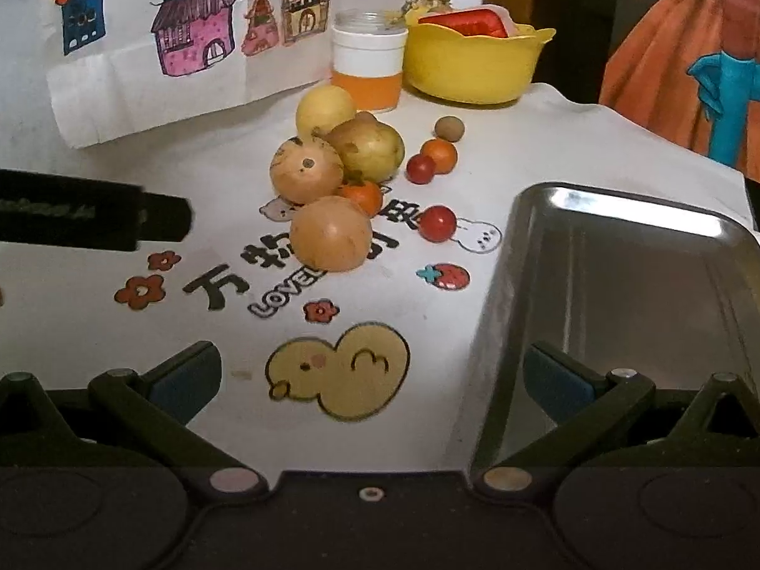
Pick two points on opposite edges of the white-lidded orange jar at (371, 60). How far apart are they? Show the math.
Physical size: about 7.6 cm
Endpoints: (333, 57), (402, 64)
Size in the image = sqrt((402 - 333)^2 + (64 - 57)^2) = 69 px
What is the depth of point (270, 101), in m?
0.471
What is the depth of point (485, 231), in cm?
32.4
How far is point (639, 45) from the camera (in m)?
0.708
